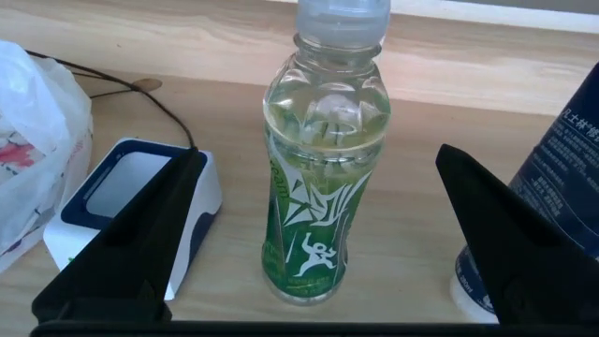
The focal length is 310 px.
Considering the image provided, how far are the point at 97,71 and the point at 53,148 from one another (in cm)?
21.1

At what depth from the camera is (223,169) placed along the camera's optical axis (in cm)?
37.0

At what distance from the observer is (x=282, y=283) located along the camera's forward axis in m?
0.234

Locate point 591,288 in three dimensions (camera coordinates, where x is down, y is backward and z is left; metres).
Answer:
(0.026, -0.067, -0.064)

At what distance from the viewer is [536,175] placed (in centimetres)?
19.6

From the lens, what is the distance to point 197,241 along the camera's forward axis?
0.266 meters

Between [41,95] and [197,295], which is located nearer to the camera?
[197,295]

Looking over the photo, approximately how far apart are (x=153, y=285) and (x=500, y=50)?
0.556 meters

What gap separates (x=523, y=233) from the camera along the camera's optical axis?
0.081 m

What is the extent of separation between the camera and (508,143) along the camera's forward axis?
1.480 ft

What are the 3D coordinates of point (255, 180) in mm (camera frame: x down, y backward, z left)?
(14, -358, 50)

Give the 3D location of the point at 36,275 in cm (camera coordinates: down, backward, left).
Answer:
(9.1, -25.8, 22.1)

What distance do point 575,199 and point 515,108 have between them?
0.426 meters

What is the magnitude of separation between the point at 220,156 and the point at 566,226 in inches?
13.14

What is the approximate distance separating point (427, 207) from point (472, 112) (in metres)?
0.260

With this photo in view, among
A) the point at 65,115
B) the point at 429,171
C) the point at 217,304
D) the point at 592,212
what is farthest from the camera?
the point at 429,171

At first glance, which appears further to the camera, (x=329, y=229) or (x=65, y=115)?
(x=65, y=115)

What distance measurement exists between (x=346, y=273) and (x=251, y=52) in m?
0.379

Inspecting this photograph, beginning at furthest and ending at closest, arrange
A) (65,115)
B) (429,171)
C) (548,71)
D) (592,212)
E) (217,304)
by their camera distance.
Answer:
(548,71), (429,171), (65,115), (217,304), (592,212)

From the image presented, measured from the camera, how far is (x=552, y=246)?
0.253 feet

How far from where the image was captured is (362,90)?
13.4 centimetres

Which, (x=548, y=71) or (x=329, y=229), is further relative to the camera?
(x=548, y=71)

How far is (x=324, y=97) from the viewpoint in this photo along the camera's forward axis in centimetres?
13.4
